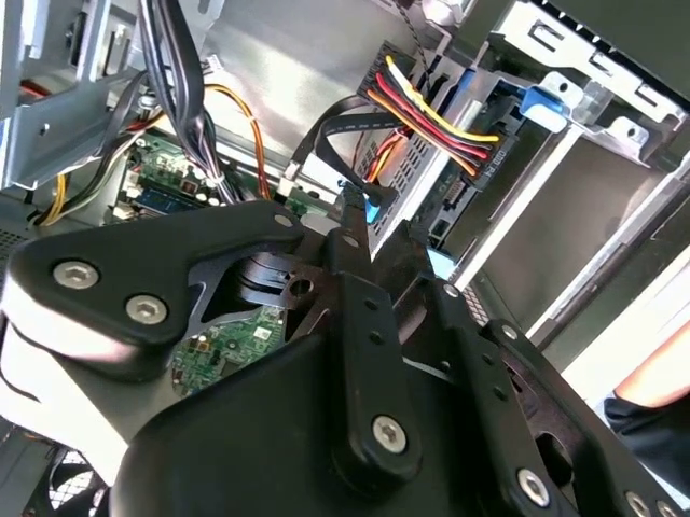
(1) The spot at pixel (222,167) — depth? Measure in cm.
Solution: 24.8 cm
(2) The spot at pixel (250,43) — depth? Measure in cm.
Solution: 28.1 cm
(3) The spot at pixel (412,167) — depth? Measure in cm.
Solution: 20.6 cm
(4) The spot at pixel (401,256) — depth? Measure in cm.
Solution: 14.5 cm
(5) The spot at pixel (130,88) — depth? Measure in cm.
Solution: 20.6 cm
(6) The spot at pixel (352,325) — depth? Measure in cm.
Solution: 8.2 cm
